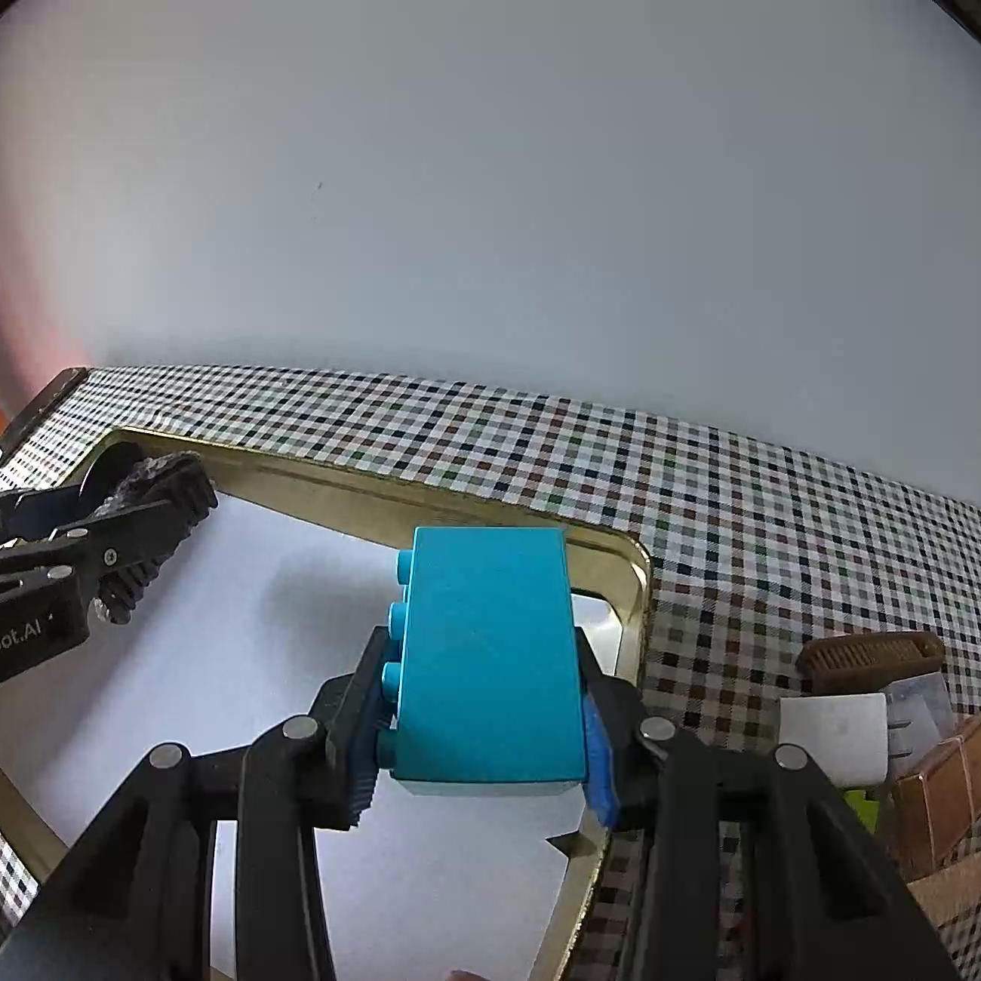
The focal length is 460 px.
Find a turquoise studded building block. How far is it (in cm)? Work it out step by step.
Pixel: (487, 656)
Opposite edges: (401, 655), (577, 655)
Apparent size = 577 - 401 = 176 px
Actual size ≈ 3.9 cm
Distance = focal length × actual size / apparent size = 460 × 3.9 / 176 = 10.2 cm
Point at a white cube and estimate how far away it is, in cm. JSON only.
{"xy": [834, 736], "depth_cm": 14.3}
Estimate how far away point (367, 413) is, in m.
0.295
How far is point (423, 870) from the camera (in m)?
0.124
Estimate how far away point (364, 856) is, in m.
0.127
